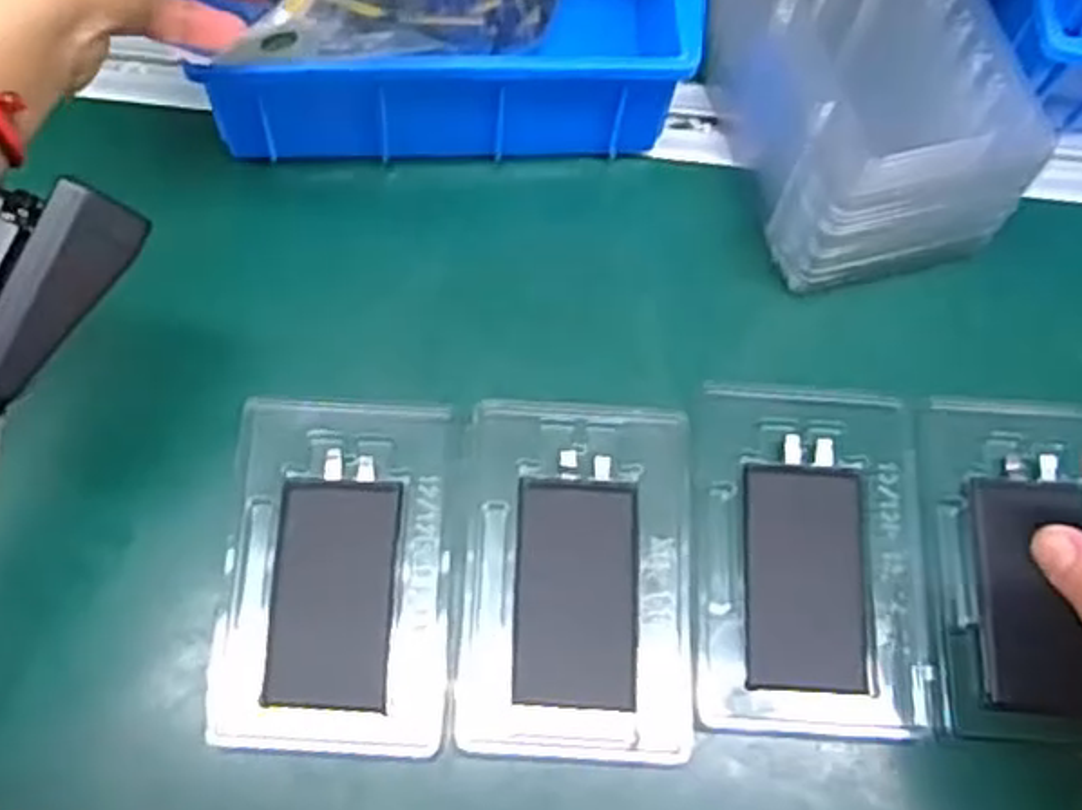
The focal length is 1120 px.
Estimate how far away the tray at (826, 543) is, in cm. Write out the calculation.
Opposite edges: (810, 391), (815, 738)
True size ~ 13.1 cm
Size in the image = sqrt((815 - 810)**2 + (738 - 391)**2) = 347 px
Depth = focal length * true size / size in the image = 1120 * 13.1 / 347 = 42.3 cm
